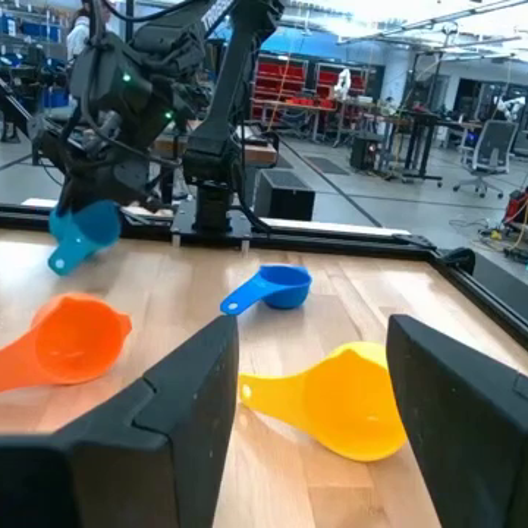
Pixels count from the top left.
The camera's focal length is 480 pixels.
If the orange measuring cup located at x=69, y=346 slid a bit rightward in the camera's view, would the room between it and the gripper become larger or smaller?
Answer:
smaller
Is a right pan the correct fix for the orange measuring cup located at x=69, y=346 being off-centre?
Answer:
no
